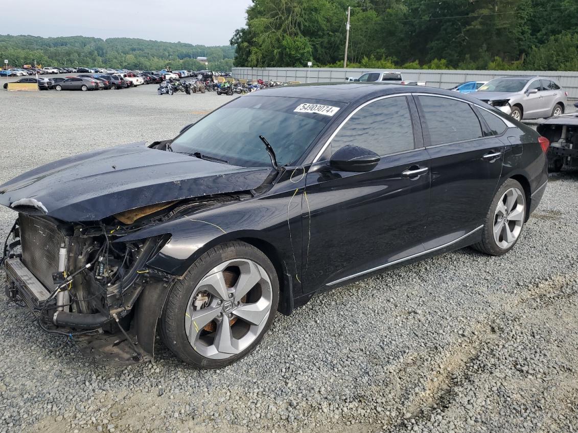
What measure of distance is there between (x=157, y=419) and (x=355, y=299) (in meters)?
1.92

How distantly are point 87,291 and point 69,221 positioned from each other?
44 cm

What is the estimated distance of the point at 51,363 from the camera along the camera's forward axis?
3.03 m

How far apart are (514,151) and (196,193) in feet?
10.8

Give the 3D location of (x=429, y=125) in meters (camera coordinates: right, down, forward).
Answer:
(1.15, -0.75, 4.11)

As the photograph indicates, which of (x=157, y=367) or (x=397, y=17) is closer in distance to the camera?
(x=157, y=367)

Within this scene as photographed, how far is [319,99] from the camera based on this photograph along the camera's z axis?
3.87 metres

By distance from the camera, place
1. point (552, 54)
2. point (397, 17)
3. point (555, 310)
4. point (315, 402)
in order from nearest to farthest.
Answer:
point (315, 402), point (555, 310), point (552, 54), point (397, 17)

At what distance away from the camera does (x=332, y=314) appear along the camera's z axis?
377 cm

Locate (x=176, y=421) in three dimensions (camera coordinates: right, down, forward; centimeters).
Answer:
(-58, 106, 259)

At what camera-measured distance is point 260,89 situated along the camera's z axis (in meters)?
4.71

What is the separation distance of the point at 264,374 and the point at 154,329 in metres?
0.75

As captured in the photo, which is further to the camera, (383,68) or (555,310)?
(383,68)

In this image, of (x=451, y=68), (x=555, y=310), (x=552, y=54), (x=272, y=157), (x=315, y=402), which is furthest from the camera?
(x=451, y=68)

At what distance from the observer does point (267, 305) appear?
315cm

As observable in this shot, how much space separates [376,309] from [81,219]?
2274 mm

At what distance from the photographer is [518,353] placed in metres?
3.32

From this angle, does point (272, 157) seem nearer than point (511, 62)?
Yes

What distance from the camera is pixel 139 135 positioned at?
42.7 ft

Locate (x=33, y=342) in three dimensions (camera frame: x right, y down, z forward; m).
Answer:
(-1.67, 0.82, 3.25)

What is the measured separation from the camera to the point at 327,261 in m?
3.42

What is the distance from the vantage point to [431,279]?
446cm

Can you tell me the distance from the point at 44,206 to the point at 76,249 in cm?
31
